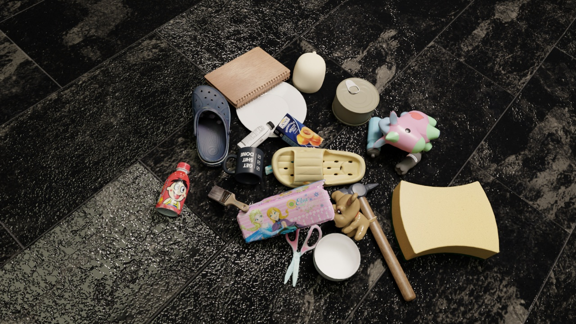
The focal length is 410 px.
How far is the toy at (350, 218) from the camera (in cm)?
101.6
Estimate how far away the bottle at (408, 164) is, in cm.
117.8
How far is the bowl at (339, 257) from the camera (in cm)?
100.3
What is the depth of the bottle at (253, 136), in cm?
114.1
